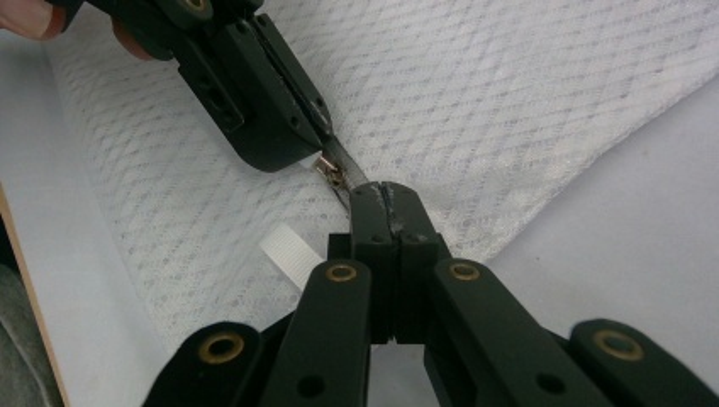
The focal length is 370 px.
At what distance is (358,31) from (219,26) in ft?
0.198

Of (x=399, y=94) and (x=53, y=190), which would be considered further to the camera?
(x=53, y=190)

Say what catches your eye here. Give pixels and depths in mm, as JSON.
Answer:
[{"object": "white ribbon tag", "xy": [289, 250], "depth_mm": 116}, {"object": "slider", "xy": [329, 172], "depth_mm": 123}]

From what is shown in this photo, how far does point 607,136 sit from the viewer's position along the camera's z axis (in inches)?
4.30

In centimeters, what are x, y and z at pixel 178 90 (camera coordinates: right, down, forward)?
(-7.4, -4.6, 15.1)

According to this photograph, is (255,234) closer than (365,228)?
No

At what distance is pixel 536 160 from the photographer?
4.38 inches

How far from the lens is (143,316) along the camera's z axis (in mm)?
123

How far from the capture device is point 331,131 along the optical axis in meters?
0.121

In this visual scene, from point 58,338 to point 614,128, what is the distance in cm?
19.6

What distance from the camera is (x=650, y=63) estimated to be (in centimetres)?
11.4

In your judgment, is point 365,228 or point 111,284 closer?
point 365,228

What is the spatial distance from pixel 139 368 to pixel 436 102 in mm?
131

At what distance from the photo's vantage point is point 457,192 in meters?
0.113

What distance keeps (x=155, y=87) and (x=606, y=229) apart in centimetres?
17.2

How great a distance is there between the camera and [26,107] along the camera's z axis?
0.179 meters

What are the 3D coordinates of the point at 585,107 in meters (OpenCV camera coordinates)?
(0.071, -0.030, 0.114)

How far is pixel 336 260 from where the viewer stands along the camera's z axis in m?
0.074
